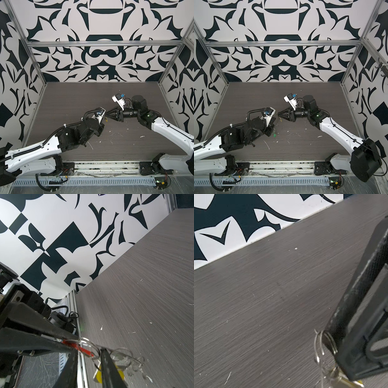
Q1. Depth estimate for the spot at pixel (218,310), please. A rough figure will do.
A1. 50 centimetres

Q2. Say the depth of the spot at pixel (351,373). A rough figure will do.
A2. 9 centimetres

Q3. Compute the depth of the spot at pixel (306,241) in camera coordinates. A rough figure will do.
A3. 62 centimetres

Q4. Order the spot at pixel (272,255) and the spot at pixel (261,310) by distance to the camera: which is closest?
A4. the spot at pixel (261,310)

